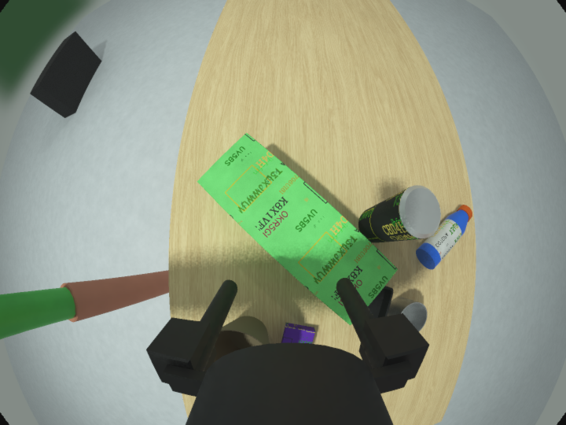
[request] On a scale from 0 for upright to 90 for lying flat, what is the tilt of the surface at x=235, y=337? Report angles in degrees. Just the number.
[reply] 89
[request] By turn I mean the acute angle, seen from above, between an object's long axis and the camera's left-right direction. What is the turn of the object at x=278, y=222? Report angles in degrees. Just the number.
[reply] 43
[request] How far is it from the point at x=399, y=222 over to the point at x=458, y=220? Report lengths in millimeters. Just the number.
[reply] 191
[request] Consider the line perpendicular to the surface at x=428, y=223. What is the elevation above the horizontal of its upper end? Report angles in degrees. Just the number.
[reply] 90
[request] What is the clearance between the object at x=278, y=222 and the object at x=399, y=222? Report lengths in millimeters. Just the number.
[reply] 16
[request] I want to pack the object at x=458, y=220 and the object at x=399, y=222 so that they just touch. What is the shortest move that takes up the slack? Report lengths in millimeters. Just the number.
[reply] 53
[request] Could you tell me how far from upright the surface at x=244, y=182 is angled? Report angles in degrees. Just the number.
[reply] 90
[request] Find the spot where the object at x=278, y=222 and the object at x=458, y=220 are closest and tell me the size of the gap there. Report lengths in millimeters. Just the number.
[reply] 70
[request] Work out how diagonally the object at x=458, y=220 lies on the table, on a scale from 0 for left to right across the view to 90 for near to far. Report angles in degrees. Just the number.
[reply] 35
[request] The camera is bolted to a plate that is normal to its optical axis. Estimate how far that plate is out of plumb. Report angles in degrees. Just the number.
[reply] 81
